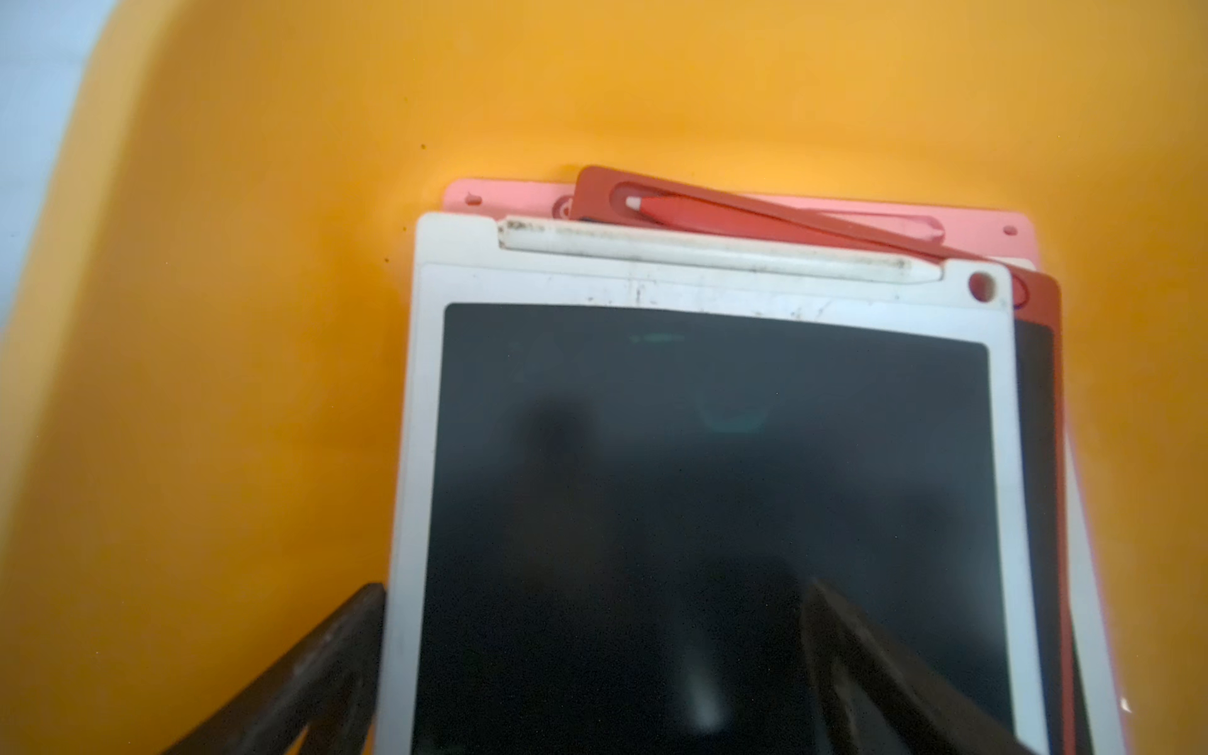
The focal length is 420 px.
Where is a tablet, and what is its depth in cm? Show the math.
Pixel: (702, 420)
Edges: (399, 483), (1022, 483)
Apparent size = 1022 - 399 = 623 px
True size ≈ 15.2 cm
Distance = focal length * true size / apparent size = 420 * 15.2 / 623 = 10.2 cm
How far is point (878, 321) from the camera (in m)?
0.109
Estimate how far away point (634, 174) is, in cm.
11.4
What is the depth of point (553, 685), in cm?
9.3
